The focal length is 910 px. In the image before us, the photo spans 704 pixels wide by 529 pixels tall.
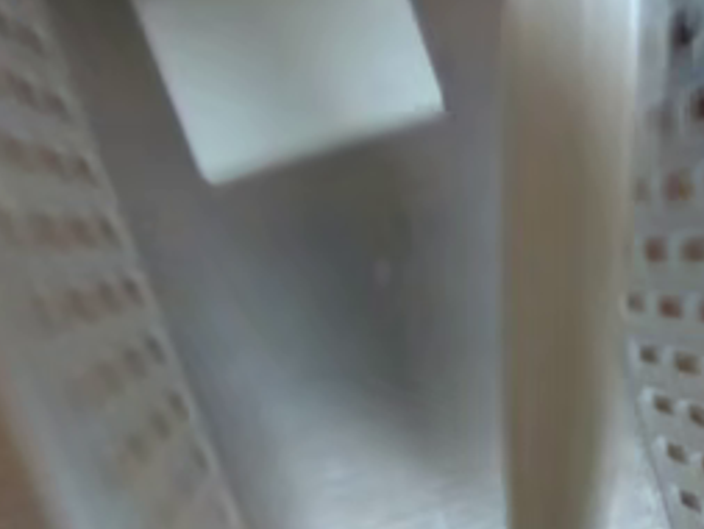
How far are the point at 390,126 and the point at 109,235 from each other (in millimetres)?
69

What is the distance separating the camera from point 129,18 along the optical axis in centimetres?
22.4

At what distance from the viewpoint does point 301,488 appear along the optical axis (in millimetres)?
229

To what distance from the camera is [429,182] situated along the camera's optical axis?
8.97 inches

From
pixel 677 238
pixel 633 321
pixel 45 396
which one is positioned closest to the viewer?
pixel 45 396

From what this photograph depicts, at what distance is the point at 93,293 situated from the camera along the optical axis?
18.7 centimetres

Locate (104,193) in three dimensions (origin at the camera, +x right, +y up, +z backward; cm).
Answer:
(-5.4, 1.5, -22.3)

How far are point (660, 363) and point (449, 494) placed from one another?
64mm

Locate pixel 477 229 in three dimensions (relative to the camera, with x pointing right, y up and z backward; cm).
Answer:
(3.2, 0.9, -22.9)

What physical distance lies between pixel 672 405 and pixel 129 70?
149mm

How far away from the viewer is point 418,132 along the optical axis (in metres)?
0.227

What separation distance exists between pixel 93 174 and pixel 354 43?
6.7 centimetres

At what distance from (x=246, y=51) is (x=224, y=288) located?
5.5 cm

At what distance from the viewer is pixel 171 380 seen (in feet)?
0.720

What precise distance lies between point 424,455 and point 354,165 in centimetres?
7.4

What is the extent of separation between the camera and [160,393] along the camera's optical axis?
0.678 ft

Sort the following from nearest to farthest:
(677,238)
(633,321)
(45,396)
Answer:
(45,396), (677,238), (633,321)

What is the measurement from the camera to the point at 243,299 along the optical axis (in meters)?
0.227

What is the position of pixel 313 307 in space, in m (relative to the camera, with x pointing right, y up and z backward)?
(-0.008, -0.011, -0.227)

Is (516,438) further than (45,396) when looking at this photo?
Yes

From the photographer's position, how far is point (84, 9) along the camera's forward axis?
22.4cm

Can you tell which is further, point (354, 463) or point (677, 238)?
point (354, 463)

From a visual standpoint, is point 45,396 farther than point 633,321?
No
